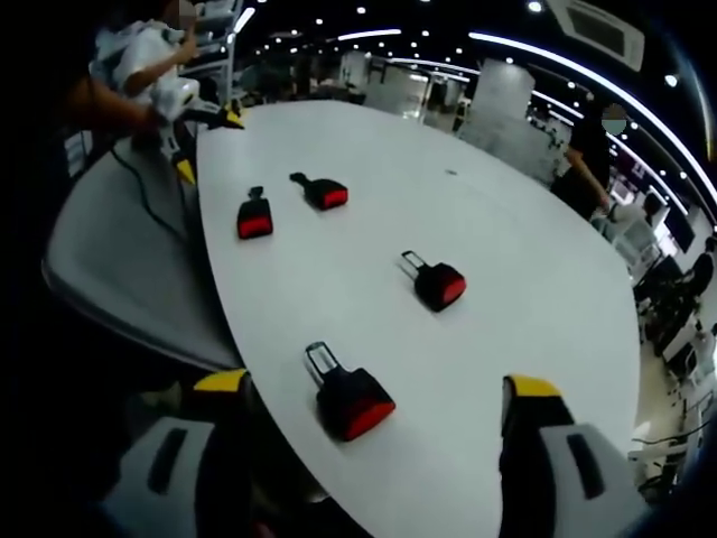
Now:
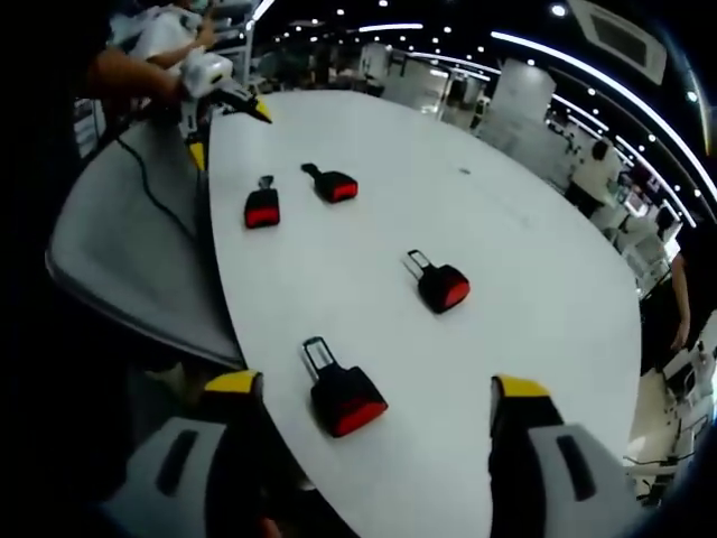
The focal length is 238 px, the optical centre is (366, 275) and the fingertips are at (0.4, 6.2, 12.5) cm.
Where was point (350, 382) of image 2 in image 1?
[355, 384]
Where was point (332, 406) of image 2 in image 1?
[339, 410]
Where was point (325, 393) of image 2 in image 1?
[331, 398]
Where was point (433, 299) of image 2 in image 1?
[430, 298]
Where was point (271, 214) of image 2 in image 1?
[264, 224]
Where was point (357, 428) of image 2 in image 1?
[367, 431]
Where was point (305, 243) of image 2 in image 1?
[299, 251]
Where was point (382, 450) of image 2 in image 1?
[392, 451]
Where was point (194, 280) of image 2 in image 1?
[191, 292]
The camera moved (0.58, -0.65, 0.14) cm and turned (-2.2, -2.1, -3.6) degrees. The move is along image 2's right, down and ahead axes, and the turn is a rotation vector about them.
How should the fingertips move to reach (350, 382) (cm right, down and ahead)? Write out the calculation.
In image 1: (355, 384)
Lens distortion: small
Corrected for the turn = (355, 384) rotated by (2.2, 2.1, 3.6) degrees = (357, 372)
Shift in y = 372 - 382 = -10 px
Pixels from centre = 372 - 275 = 97 px
Depth = (focal length * move down - pixels from centre * move ahead) / shift = (238 * (-0.65) - 97 * 0.14) / (-10) = (-154.7 - 13.58) / (-10) = -168.28 / (-10) = 16.8 cm
Right of the camera ~ -1.3 cm
Down from the camera ~ 8.2 cm
From the fingertips = (right, down, depth) - fingertips = (-1.3, 8.2, 16.8) - (0.4, 6.2, 12.5) = (-1.7, 2.0, 4.3) cm
If I closed now, would that point be between the fingertips? no
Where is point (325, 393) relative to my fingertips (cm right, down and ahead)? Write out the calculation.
In image 1: (331, 398)
Lens distortion: small
Corrected for the turn = (331, 398) rotated by (2.2, 2.1, 3.6) degrees = (333, 384)
Shift in y = 384 - 393 = -9 px, too small to triangulate
Estimated depth ~ 16.6 cm
Right of the camera ~ -3.2 cm
Down from the camera ~ 9.2 cm
From the fingertips = (right, down, depth) - fingertips = (-3.2, 9.2, 16.6) - (0.4, 6.2, 12.5) = (-3.6, 3.0, 4.1) cm
If I closed now, would that point be between the fingertips? no
